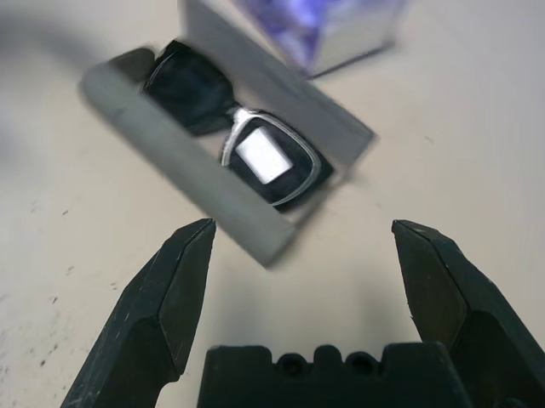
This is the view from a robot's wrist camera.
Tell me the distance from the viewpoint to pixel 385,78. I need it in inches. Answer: Looks like 11.3 inches.
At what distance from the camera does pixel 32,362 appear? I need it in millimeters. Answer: Roughly 141 millimeters.
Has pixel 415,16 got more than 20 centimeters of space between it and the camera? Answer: yep
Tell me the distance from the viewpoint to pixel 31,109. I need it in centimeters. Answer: 19.4 centimeters or so.
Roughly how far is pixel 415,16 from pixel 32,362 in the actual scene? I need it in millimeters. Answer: They're about 416 millimeters apart.
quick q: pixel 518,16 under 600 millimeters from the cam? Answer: yep
